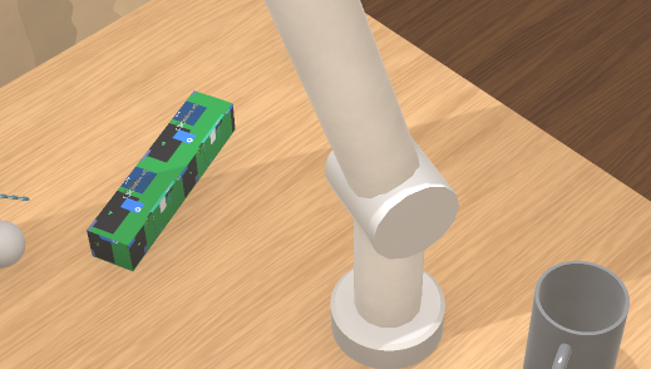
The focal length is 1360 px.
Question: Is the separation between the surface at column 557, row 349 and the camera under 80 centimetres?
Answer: no

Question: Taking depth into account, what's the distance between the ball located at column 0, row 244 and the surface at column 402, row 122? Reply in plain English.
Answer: The 3D distance between the ball located at column 0, row 244 and the surface at column 402, row 122 comes to 42 centimetres.

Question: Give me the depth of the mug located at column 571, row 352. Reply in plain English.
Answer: The mug located at column 571, row 352 lies at roughly 106 centimetres from the camera.

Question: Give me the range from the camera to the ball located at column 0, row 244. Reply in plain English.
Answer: Seen from the camera, the ball located at column 0, row 244 lies at a depth of 121 centimetres.

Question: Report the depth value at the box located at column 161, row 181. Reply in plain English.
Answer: The depth of the box located at column 161, row 181 is 125 centimetres.

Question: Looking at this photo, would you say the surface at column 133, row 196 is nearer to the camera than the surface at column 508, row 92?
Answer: yes

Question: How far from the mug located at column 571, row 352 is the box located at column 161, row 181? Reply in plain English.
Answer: A straight line from the box located at column 161, row 181 to the mug located at column 571, row 352 would be 42 centimetres long.

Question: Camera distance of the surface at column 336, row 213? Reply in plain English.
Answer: The surface at column 336, row 213 lies at roughly 127 centimetres from the camera.

